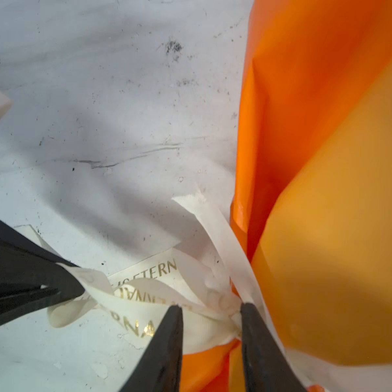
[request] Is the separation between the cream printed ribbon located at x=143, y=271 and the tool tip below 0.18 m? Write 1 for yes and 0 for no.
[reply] 1
